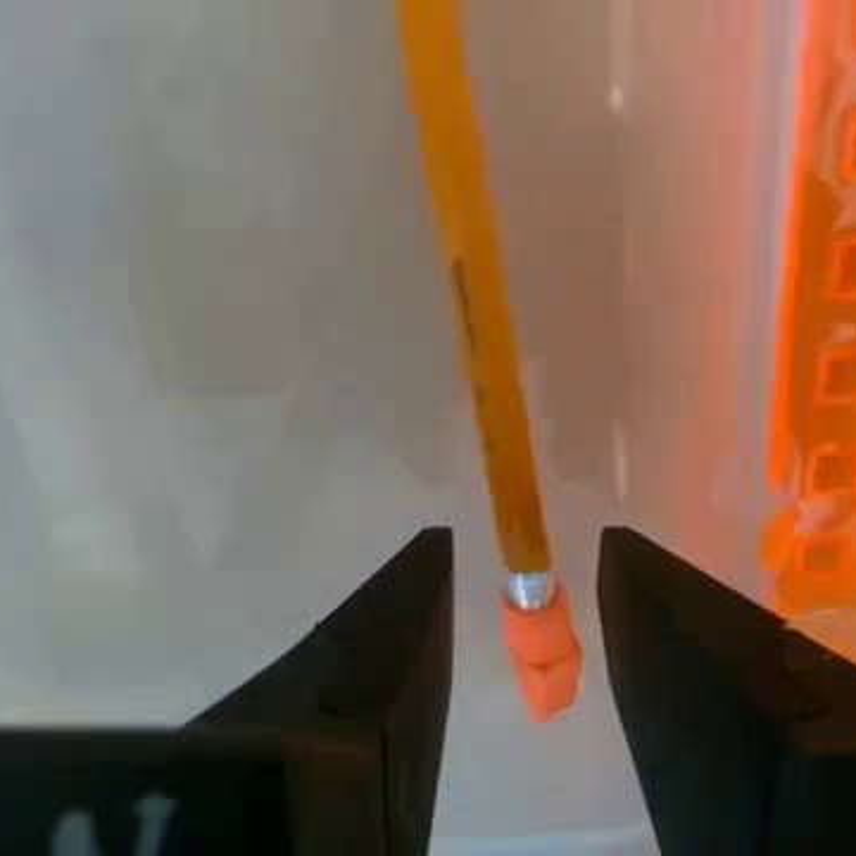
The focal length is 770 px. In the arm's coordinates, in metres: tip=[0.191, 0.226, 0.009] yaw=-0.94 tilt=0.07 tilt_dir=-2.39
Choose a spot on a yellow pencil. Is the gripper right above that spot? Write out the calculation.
Yellow pencil: at (483, 357)
Going straight down, the gripper lands at: (541, 539)
Gap right in the picture ≈ -0.009 m
Gap up in the picture ≈ 0.026 m
Picture right, in the arm's axes = (cos(yaw), sin(yaw)) = (cos(-0.94), sin(-0.94)) = (0.590, -0.808)
Picture up, in the arm's axes = (-sin(yaw), cos(yaw)) = (0.808, 0.590)
Move = gap right * picture right + gap up * picture up = -0.009 * (0.590, -0.808) + 0.026 * (0.808, 0.590) = (0.016, 0.023) m
Goal = tip + move = (0.191, 0.226) + (0.016, 0.023) = (0.207, 0.249) m
Length of the move = sqrt(0.016^2 + 0.023^2) = 0.028 m
Lined up (within 0.02 m)? 0.028 >= 0.02, so no
